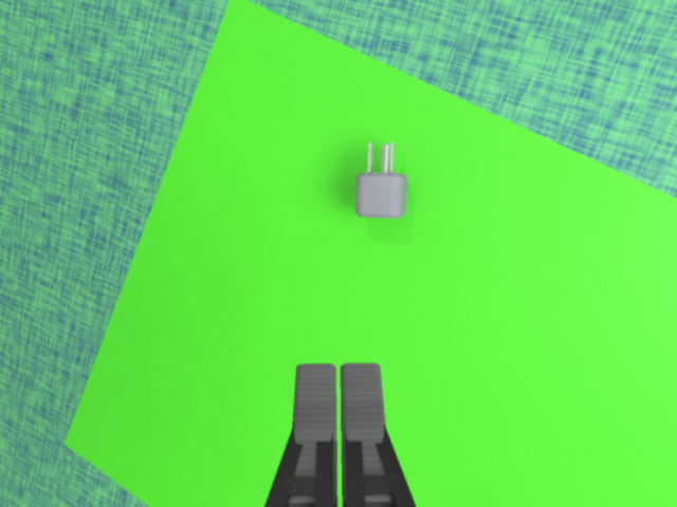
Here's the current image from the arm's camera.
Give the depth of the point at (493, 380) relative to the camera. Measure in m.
0.287 m

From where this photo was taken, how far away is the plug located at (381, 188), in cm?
26.0 cm

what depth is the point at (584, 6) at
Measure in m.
0.248 m

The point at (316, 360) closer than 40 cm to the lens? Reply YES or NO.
YES

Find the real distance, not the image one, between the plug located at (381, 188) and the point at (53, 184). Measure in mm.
263 mm

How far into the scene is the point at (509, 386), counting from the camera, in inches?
11.2 in

